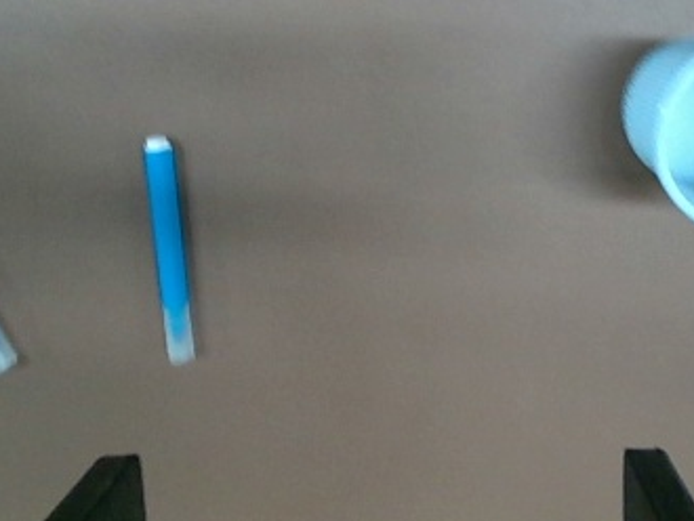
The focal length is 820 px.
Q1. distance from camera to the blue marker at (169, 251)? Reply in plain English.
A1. Along the camera's viewing axis, the blue marker at (169, 251) is 48.0 cm out.

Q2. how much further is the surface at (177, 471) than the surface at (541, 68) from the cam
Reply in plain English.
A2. The surface at (177, 471) is farther from the camera than the surface at (541, 68) by 11.2 cm.

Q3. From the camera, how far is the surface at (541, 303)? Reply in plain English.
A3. Looking through the camera, the surface at (541, 303) is about 47.3 cm away.

